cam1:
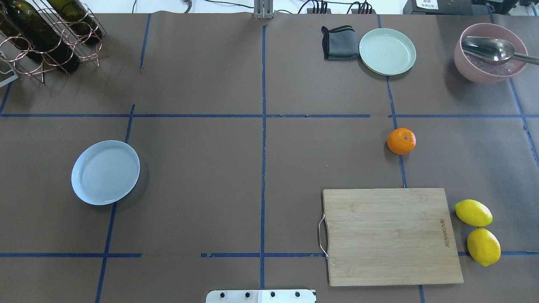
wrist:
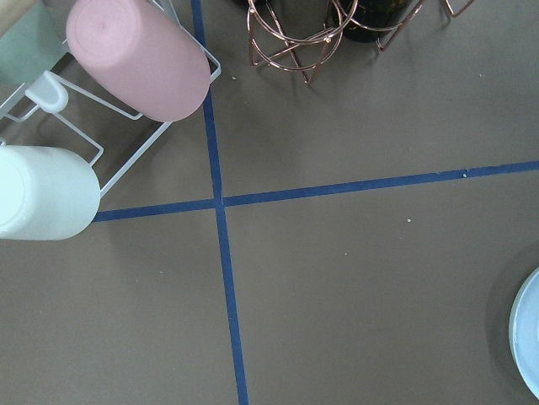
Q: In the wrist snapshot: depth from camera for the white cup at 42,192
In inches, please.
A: about 10 inches
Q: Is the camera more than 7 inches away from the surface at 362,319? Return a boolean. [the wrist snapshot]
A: true
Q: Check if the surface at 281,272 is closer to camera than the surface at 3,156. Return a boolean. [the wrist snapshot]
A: false
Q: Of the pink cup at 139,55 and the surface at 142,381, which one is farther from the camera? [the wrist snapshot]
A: the surface at 142,381
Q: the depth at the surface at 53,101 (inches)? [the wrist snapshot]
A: about 10 inches
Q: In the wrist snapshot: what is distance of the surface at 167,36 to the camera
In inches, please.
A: about 11 inches
